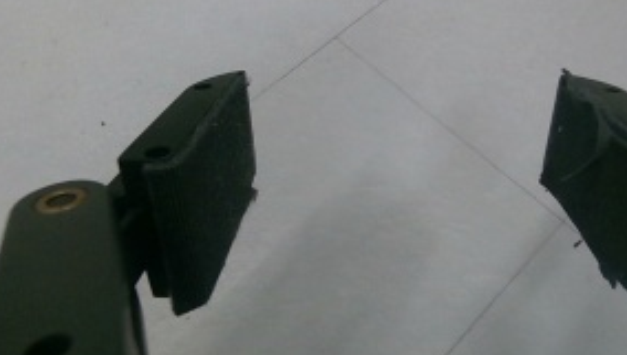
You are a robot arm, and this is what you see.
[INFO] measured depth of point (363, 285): 5.0 in
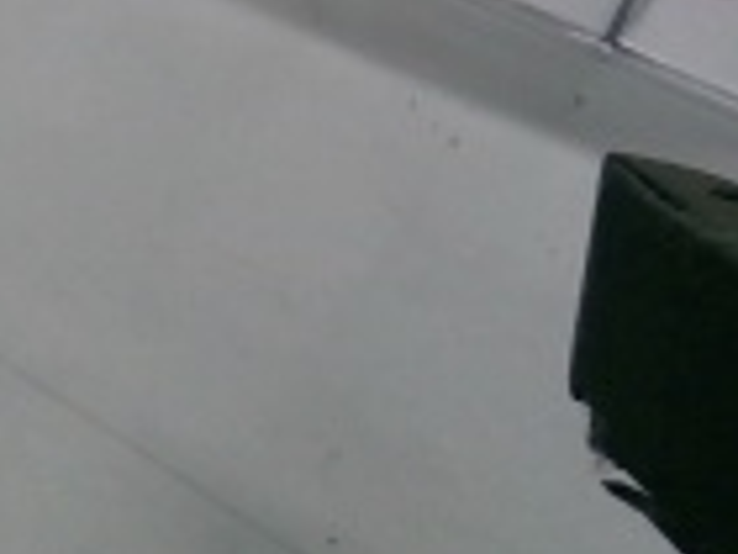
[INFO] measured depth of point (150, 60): 7.4 in
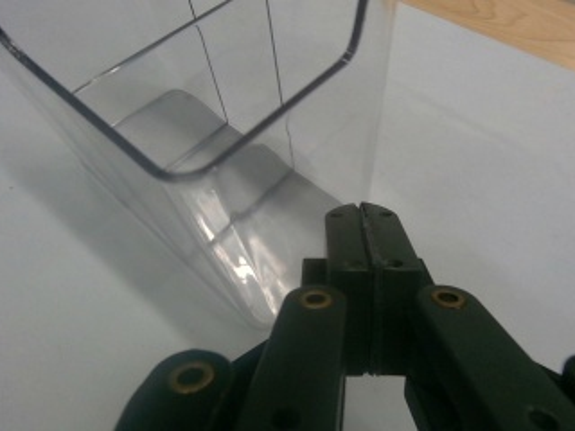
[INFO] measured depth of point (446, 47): 8.3 in
